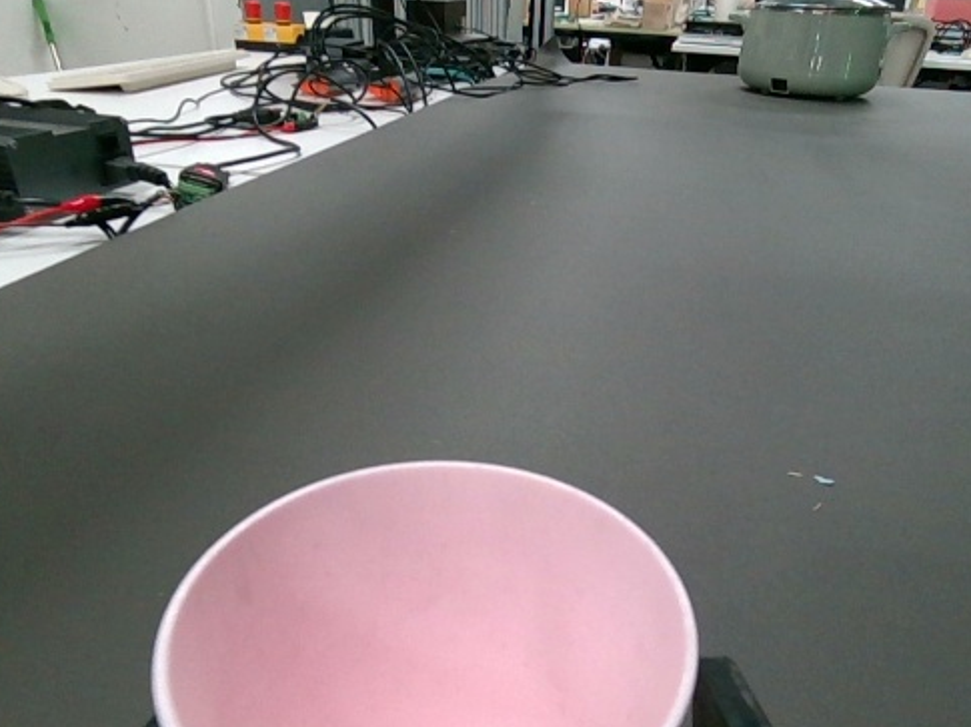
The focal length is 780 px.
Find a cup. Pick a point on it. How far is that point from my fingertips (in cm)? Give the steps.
Where the fingertips would meet: pixel (472, 712), depth ≈ 16.4 cm
Cup: pixel (427, 665), depth ≈ 15.5 cm
Ahead = object depth - fingertip depth = 15.5 - 16.4 = -0.9 cm
Right of the fingertips ≈ -0.8 cm
Down from the fingertips ≈ -1.3 cm
Total distance = sqrt(ahead^2 + right^2 + down^2) = sqrt((-0.9)^2 + (-0.8)^2 + (-1.3)^2) = 1.8 cm
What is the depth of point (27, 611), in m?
0.22
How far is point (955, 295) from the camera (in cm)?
48.0
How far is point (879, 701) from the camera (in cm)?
20.2
